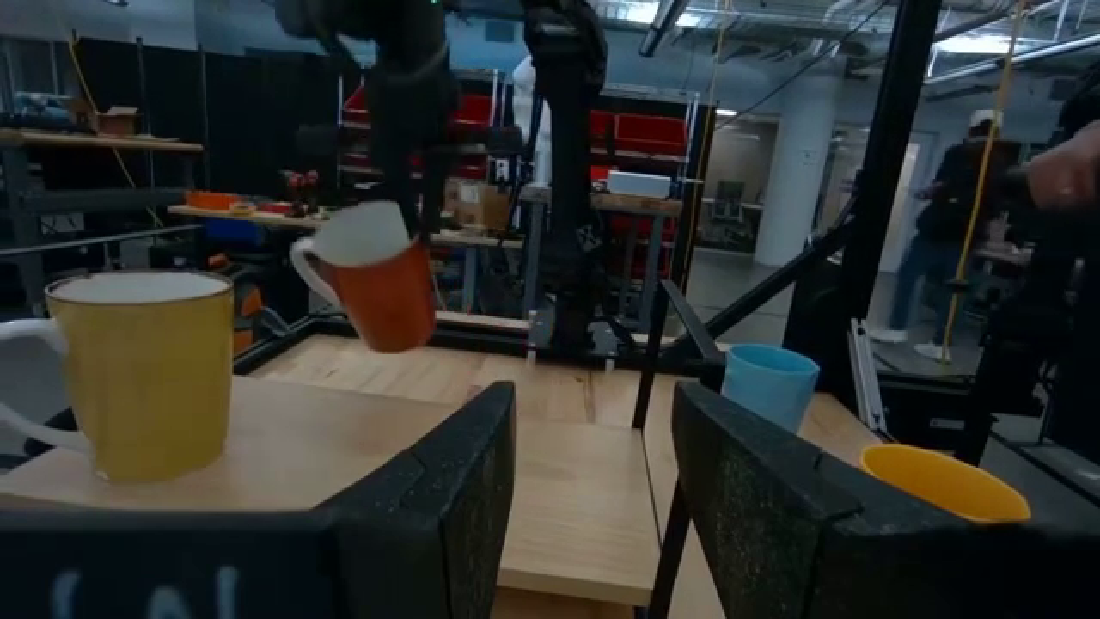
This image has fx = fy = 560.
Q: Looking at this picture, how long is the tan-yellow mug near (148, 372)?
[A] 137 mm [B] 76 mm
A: [A]
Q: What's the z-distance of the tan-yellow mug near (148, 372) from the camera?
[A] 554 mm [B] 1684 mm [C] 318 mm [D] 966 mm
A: [C]
